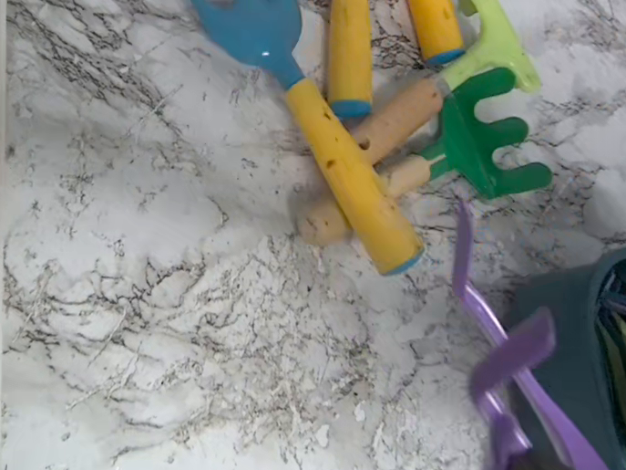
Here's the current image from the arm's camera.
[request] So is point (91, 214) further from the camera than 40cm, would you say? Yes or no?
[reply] No.
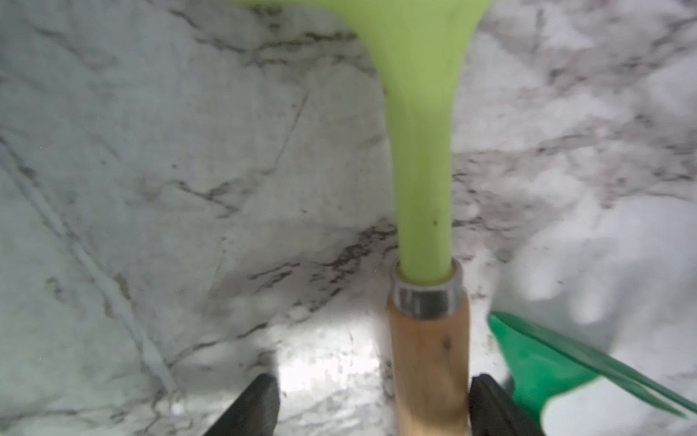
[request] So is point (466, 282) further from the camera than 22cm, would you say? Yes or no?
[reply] No.
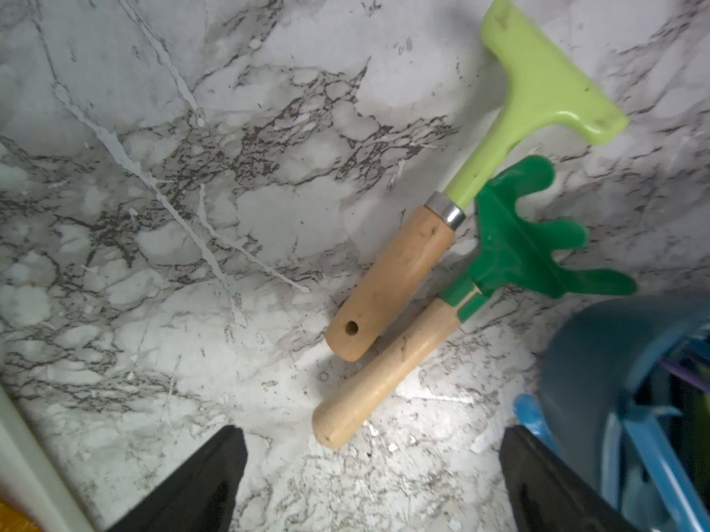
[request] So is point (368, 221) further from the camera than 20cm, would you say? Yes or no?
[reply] No.
